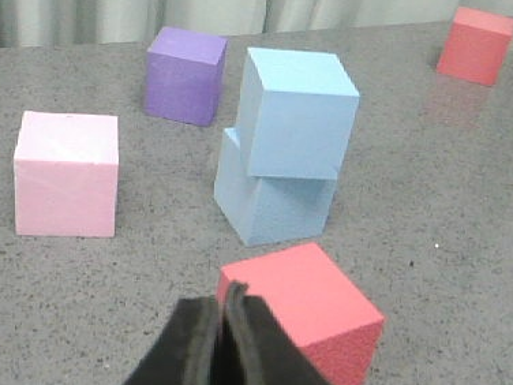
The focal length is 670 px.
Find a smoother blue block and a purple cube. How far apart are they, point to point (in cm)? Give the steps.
Smoother blue block: pixel (298, 96), depth ~ 38.5 cm
Purple cube: pixel (186, 59), depth ~ 54.7 cm
Gap across the image ~ 8.9 cm
Depth gap = 54.7 - 38.5 = 16.2 cm
Straight-line distance = sqrt(gap across the image**2 + depth gap**2) = sqrt(8.9**2 + 16.2**2) = 18.5 cm
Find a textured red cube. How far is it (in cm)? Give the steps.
Pixel: (480, 34)
Edges: (465, 78), (488, 12)
Size in the image = sqrt((488 - 465)**2 + (78 - 12)**2) = 70 px
True size ~ 7.4 cm
Depth = focal length * true size / size in the image = 670 * 7.4 / 70 = 70.8 cm
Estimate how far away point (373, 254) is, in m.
0.46
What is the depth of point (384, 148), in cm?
59.0
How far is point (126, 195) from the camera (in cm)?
48.1
